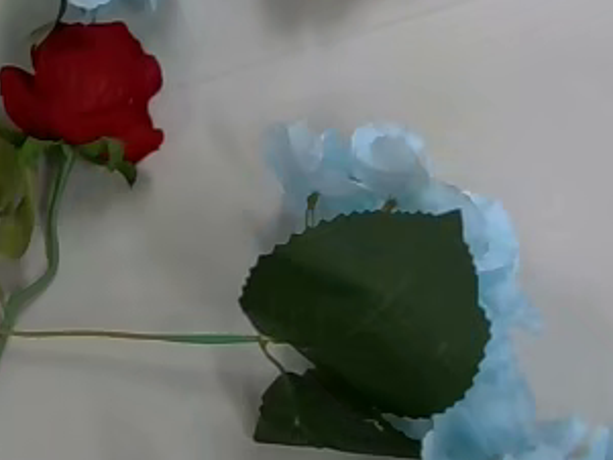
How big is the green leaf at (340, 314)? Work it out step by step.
Real span ≈ 8.7 cm
Endpoints: (247, 314), (483, 314)
Apparent span = 483 - 247 = 236 px
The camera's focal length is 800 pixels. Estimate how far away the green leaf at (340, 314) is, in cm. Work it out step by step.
Distance from the camera = focal length * real span / apparent span = 800 * 8.7 / 236 = 29.5 cm
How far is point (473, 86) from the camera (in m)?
0.431
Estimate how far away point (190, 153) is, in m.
0.430
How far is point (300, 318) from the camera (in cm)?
29.8
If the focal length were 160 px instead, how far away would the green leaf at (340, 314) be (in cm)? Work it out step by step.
Distance from the camera = focal length * real span / apparent span = 160 * 8.7 / 236 = 5.9 cm
